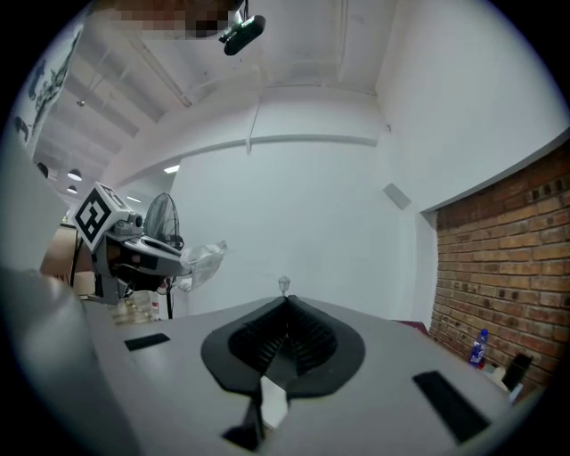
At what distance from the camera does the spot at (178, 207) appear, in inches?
about 55.2 in
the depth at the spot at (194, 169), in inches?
about 57.8 in
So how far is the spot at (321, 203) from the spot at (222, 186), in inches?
about 40.5 in
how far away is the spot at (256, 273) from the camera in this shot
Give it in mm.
about 1107 mm
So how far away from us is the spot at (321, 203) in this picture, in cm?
about 111.8 cm
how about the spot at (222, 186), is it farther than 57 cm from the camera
yep
